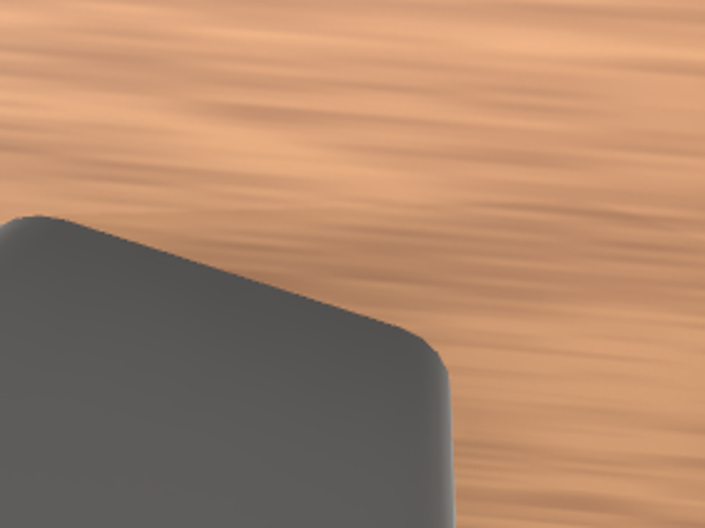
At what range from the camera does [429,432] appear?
112 mm

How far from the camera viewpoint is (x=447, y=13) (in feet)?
0.346

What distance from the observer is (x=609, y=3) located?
103 mm

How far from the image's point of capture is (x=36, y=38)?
0.371ft

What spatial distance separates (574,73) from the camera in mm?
108

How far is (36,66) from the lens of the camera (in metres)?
0.115

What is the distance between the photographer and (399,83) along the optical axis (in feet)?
0.364
